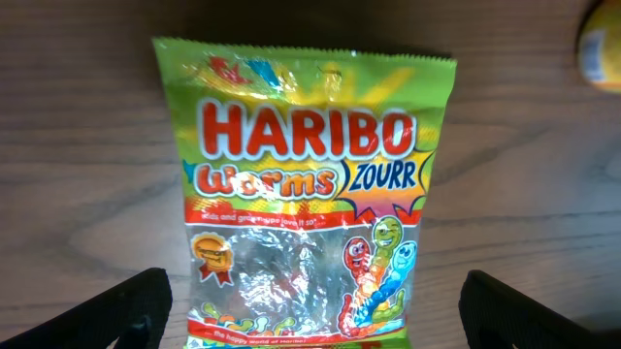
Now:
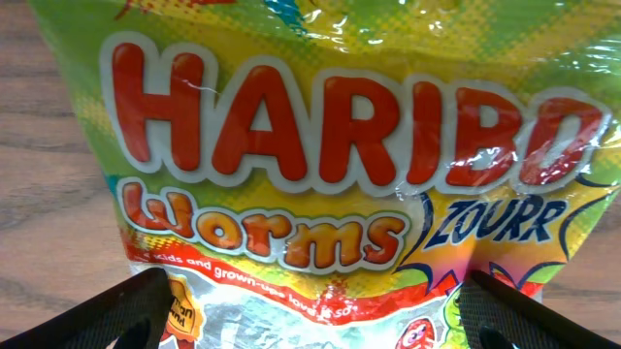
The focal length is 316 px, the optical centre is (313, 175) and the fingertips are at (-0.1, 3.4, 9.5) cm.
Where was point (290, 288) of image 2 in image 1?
[282, 213]
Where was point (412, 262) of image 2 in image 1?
[343, 197]
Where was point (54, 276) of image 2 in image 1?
[126, 252]
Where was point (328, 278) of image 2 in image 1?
[300, 201]
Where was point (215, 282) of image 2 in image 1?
[239, 225]
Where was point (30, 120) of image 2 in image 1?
[134, 148]
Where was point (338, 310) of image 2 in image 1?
[307, 221]
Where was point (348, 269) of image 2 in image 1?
[309, 197]
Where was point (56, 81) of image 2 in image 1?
[155, 126]
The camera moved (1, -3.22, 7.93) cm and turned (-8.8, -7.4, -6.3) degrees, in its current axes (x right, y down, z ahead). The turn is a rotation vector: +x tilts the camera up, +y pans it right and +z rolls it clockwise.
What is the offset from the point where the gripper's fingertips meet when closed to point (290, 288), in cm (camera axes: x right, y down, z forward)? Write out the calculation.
Same point in image 1: (282, 213)
Lens distortion: small
Without the rotation = (282, 213) rotated by (8.8, 7.4, 6.3) degrees = (322, 163)
Parallax in y = 163 - 288 = -125 px
Pixels from centre = 163 - 175 = -12 px
Depth = (focal length · move down - pixels from centre · move ahead) / parallax = (316 · (-3.22) - (-12) · 7.93) / (-125) = (-1017.52 - (-95.16)) / (-125) = -922.36 / (-125) = 7.4 cm
Right of the camera = (x - centre x) · depth / focal length = (290 - 313) · 7.4 / 316 = -0.5 cm
Down from the camera = (y - centre y) · depth / focal length = (288 - 175) · 7.4 / 316 = 2.6 cm
From the fingertips = (right, down, depth) - fingertips = (-0.5, 2.6, 7.4) - (-0.1, 3.4, 9.5) = (-0.4, -0.8, -2.1) cm
Between the fingers? maybe
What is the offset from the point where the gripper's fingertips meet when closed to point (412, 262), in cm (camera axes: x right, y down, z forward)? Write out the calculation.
Same point in image 1: (343, 197)
Lens distortion: small
Without the rotation = (343, 197) rotated by (8.8, 7.4, 6.3) degrees = (385, 154)
Parallax in y = 154 - 262 = -108 px
Pixels from centre = 154 - 175 = -21 px
Depth = (focal length · move down - pixels from centre · move ahead) / parallax = (316 · (-3.22) - (-21) · 7.93) / (-108) = (-1017.52 - (-166.53)) / (-108) = -850.99 / (-108) = 7.9 cm
Right of the camera = (x - centre x) · depth / focal length = (412 - 313) · 7.9 / 316 = 2.5 cm
Down from the camera = (y - centre y) · depth / focal length = (262 - 175) · 7.9 / 316 = 2.2 cm
From the fingertips = (right, down, depth) - fingertips = (2.5, 2.2, 7.9) - (-0.1, 3.4, 9.5) = (2.6, -1.2, -1.6) cm
Between the fingers? maybe
